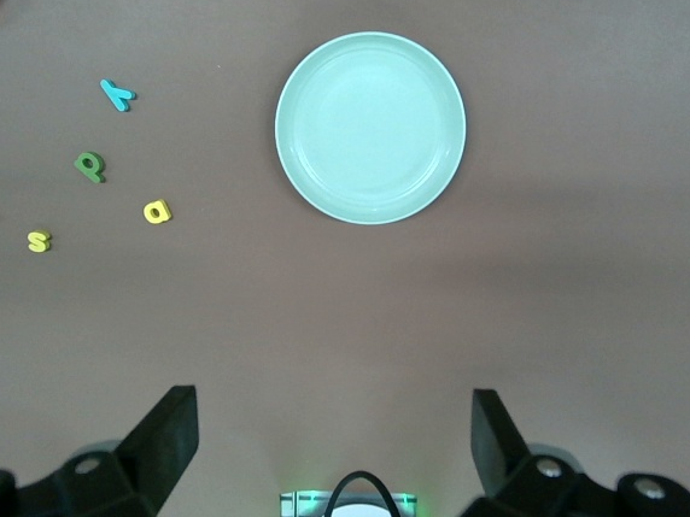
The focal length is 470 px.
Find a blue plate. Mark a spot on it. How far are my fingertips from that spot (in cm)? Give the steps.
Where the fingertips would meet: at (339, 399), depth ≈ 16.4 cm
Blue plate: at (370, 118), depth ≈ 50.2 cm
Ahead = object depth - fingertip depth = 50.2 - 16.4 = 33.8 cm
Right of the fingertips ≈ 1.2 cm
Down from the fingertips ≈ -17.9 cm
Straight-line distance = √(ahead² + right² + down²) = √(33.8² + 1.2² + (-17.9)²) = 38.3 cm
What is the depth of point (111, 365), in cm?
59.8
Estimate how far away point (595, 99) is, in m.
0.506
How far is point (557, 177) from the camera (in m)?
0.531
